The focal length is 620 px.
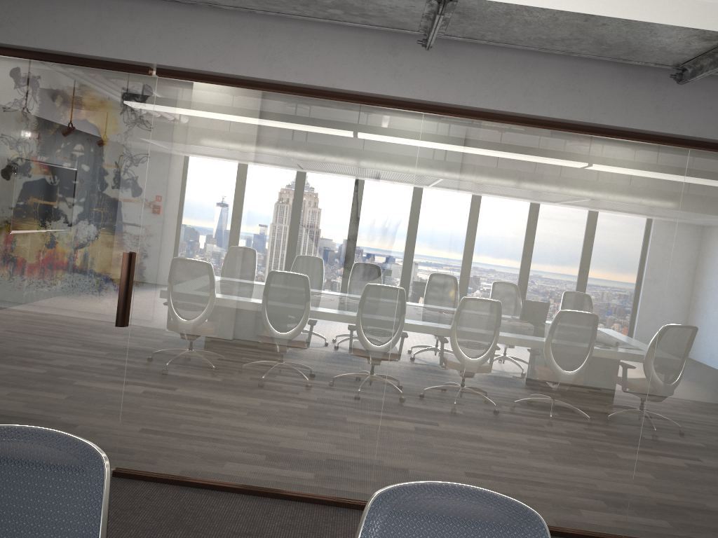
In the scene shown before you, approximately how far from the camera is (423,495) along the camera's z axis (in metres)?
1.35

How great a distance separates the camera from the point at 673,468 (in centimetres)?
373

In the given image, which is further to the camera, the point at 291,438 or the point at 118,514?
the point at 291,438

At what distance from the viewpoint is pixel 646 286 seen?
3.65 metres

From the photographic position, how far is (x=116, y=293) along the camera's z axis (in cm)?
369

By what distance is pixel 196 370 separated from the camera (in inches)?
146

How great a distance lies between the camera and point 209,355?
12.2 ft

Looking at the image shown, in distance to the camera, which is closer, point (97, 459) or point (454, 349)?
point (97, 459)

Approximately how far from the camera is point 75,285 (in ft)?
12.1

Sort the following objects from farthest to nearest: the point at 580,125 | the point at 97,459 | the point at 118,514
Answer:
1. the point at 580,125
2. the point at 118,514
3. the point at 97,459

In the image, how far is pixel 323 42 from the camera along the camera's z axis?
345 centimetres

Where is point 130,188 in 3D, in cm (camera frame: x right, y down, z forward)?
(-134, -47, 364)

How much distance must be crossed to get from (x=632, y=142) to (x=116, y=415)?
11.3 feet

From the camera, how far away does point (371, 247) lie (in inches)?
144

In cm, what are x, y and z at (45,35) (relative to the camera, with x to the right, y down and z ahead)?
(-174, -130, 346)

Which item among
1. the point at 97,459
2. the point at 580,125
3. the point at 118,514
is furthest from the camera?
the point at 580,125

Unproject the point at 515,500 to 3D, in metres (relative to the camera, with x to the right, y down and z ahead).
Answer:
(0.34, 0.51, 1.36)

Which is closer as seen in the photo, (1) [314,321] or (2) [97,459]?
(2) [97,459]

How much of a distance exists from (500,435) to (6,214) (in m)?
3.21

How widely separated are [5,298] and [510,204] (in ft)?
9.95

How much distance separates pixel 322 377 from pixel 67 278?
5.32 ft

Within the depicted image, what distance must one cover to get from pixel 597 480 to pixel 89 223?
3.39m

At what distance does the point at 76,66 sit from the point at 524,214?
2732 mm
